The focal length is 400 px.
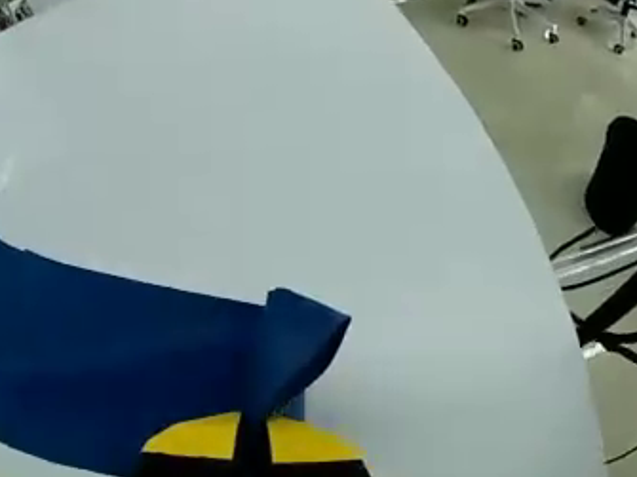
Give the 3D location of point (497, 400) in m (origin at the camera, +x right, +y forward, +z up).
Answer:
(0.099, 0.189, -0.085)

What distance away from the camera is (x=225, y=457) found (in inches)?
3.24

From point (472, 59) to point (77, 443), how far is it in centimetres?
190.8

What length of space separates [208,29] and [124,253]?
0.330 m

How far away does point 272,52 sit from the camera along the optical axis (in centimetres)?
38.6

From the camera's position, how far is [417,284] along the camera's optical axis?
0.757 ft

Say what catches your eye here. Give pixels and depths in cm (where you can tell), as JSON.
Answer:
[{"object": "blue sleeve", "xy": [116, 348], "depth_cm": 21.1}, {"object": "black bin", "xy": [626, 173]}]

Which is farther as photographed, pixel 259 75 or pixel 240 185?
pixel 259 75

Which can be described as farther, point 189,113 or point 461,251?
point 189,113

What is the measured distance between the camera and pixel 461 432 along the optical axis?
18.1 centimetres

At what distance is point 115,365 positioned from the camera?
204 mm

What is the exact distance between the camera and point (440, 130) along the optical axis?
303 millimetres

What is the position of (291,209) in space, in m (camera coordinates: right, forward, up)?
(-0.018, 0.266, 0.019)

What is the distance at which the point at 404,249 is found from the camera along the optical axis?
244 mm

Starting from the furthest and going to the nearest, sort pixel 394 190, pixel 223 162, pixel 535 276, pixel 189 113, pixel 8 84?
pixel 8 84 > pixel 189 113 > pixel 223 162 > pixel 394 190 > pixel 535 276

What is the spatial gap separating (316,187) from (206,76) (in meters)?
0.192

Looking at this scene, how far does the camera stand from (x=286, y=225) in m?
0.259

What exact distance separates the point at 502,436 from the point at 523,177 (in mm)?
1231
